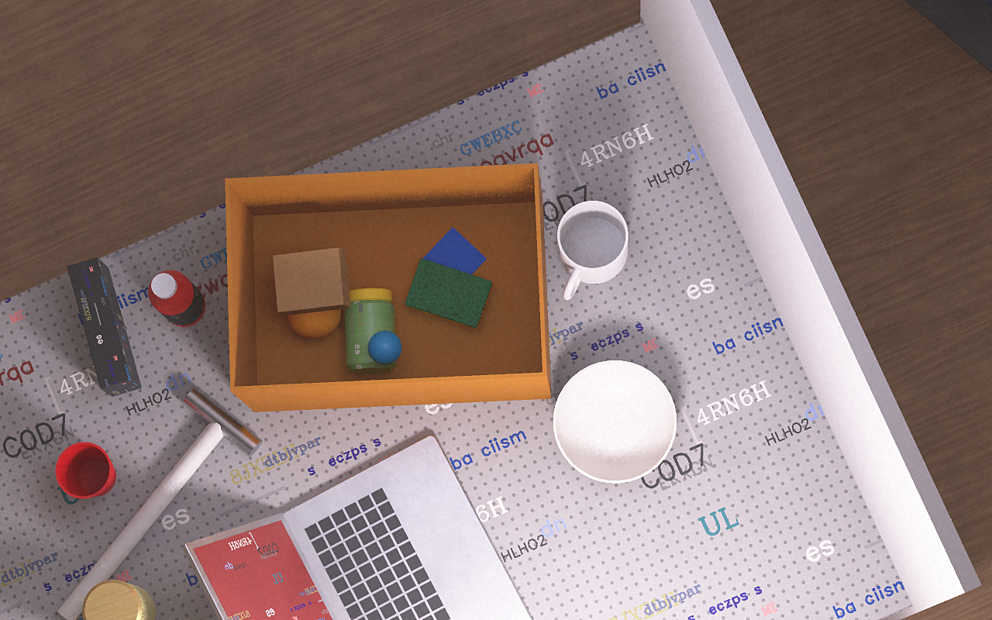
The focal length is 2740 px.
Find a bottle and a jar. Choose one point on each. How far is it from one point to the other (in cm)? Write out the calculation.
Bottle: pixel (177, 298), depth ~ 339.5 cm
Jar: pixel (364, 325), depth ~ 345.0 cm
Offset across the image ~ 23.2 cm
Depth offset = 345.0 - 339.5 = 5.5 cm
Total distance = sqrt(offset across the image**2 + depth offset**2) = sqrt(23.2**2 + 5.5**2) = 23.8 cm
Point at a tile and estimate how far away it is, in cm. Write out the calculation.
Location: (456, 253)
Edge pixels: (438, 243), (471, 274)
Size in the image = sqrt((471 - 438)**2 + (274 - 243)**2) = 45 px
True size ~ 5.9 cm
Depth = focal length * true size / size in the image = 2740 * 5.9 / 45 = 359.2 cm
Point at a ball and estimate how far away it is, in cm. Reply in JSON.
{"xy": [384, 347], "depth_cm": 340.6}
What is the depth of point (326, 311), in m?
3.456
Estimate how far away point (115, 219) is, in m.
4.220
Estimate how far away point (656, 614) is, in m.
3.444
